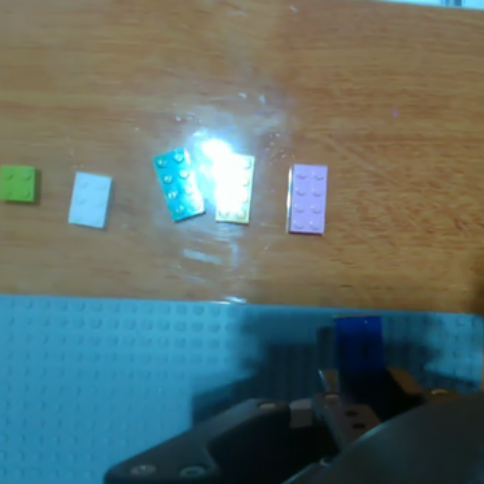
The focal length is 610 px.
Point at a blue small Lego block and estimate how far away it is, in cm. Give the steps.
Location: (175, 170)
Endpoints: (169, 152), (190, 216)
Apparent span = √((190 − 169)² + (216 − 152)²) = 67 px
True span ≈ 3.1 cm
Distance = focal length × true span ÷ apparent span = 610 × 3.1 ÷ 67 = 28.2 cm
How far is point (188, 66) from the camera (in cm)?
29.4
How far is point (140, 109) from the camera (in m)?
0.293
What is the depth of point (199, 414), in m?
0.292
